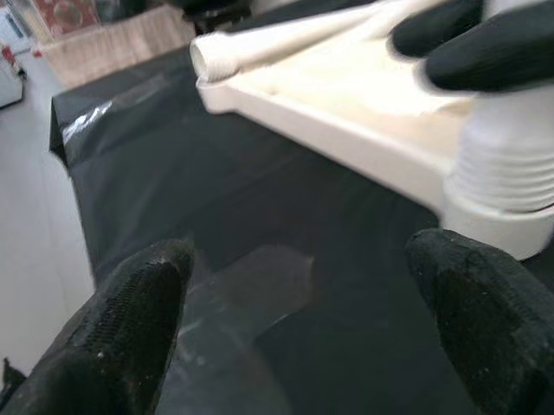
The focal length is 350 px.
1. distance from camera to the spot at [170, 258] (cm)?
The camera is 8.6 cm from the spot at [170, 258].
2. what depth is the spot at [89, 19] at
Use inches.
The camera is 51.2 in from the spot at [89, 19].
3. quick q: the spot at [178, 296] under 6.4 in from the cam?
yes
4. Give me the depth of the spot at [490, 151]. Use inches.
Around 6.4 in.
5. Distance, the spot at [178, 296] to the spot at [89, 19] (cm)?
About 156.5 cm apart.
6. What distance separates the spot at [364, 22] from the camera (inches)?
The depth is 18.4 in.
